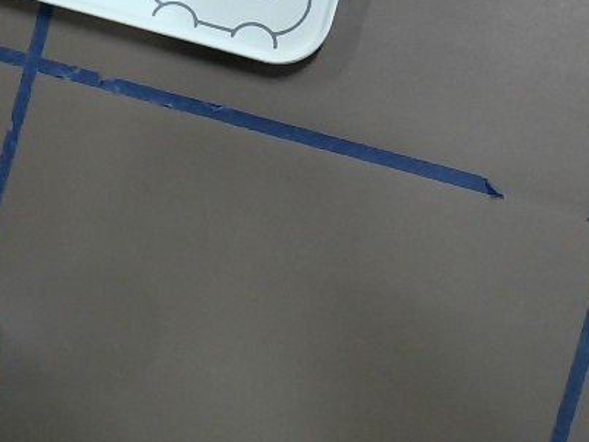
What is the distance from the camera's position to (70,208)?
45.3 centimetres

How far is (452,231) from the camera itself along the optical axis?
0.421 metres

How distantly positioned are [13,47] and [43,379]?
0.729 ft

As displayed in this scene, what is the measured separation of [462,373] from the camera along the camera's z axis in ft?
1.382

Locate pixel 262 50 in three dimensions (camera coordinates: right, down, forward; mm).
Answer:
(-21, -110, 432)

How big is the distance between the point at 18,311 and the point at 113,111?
147mm

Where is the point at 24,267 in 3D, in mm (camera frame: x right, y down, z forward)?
(-180, 31, 458)

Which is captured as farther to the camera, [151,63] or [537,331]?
[151,63]

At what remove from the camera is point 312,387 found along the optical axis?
0.434m

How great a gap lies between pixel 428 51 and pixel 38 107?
25.9cm

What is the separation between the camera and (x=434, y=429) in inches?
16.70

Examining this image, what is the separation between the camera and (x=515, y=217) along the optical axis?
41.5 cm

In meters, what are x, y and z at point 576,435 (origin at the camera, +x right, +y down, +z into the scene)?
(0.173, 0.131, 0.413)

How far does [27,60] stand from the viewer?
455mm

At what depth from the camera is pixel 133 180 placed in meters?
0.447

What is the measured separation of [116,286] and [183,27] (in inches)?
6.89

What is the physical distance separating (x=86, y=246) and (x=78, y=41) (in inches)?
5.35

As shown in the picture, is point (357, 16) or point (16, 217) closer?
point (357, 16)

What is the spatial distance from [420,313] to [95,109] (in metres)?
0.250

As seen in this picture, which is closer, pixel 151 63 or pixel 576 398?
pixel 576 398

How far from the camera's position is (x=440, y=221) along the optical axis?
0.421 meters
